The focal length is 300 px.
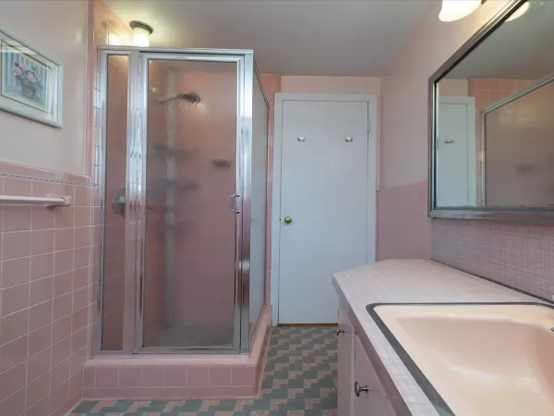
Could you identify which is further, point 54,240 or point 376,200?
point 376,200

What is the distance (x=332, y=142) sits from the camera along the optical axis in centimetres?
253

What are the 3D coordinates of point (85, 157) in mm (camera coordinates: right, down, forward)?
(-950, -252, 1591)

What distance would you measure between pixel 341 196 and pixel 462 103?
1366 mm

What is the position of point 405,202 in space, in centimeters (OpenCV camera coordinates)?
(83, -3, 185)

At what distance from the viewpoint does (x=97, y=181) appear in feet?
5.42

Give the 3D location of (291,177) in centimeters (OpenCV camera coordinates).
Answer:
(13, -26, 254)

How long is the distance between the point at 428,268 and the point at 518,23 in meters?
0.93

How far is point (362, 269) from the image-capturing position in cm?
121

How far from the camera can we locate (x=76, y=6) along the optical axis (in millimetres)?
1517

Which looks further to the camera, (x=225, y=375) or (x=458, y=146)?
(x=225, y=375)

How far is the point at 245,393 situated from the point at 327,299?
1.14 m

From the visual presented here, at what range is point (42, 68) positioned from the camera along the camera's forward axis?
130 cm

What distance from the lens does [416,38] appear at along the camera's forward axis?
5.71 ft

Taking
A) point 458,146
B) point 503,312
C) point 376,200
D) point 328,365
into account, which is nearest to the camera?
point 503,312

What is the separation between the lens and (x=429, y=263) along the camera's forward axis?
4.55ft

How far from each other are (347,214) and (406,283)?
1.57 metres

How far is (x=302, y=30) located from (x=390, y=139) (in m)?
0.99

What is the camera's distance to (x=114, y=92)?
167cm

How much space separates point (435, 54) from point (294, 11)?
2.72 feet

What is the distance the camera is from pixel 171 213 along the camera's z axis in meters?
1.69

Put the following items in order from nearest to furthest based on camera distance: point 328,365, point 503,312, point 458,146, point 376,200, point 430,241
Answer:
point 503,312
point 458,146
point 430,241
point 328,365
point 376,200

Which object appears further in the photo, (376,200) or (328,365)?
(376,200)
